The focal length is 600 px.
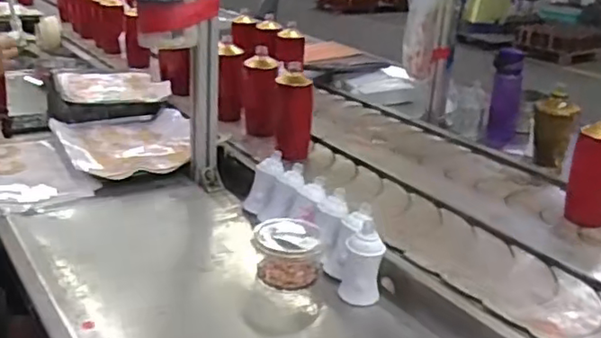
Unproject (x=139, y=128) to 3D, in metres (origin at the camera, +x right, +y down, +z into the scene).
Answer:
(-0.391, -0.097, 1.466)

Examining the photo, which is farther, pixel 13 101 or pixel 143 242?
pixel 13 101

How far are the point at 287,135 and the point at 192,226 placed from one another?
0.331 metres

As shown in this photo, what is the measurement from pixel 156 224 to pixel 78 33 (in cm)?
163.7

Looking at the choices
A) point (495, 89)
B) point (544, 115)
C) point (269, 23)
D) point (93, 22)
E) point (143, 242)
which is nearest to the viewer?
point (143, 242)

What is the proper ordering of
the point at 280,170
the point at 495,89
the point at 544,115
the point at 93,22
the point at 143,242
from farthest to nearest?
the point at 93,22 → the point at 495,89 → the point at 544,115 → the point at 280,170 → the point at 143,242

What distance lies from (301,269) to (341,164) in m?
0.411

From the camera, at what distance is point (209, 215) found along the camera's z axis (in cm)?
111.4

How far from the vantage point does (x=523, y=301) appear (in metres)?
0.858

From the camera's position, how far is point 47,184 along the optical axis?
45.34 inches

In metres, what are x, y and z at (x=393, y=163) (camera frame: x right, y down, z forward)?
(0.200, -0.013, 1.293)

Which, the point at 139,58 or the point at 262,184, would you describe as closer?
the point at 262,184

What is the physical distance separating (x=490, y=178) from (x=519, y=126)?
1.235 feet

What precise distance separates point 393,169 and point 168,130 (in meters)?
0.576

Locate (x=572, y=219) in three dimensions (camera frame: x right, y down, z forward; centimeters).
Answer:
(49.9, 9.3, 110.5)

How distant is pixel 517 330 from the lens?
0.779m

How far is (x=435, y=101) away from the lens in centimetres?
159.1

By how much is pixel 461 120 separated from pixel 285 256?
87.1 centimetres

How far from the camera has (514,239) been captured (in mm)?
1004

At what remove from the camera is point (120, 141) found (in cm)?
136.0

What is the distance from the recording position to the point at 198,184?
1.204 metres

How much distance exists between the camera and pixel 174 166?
1.205 meters
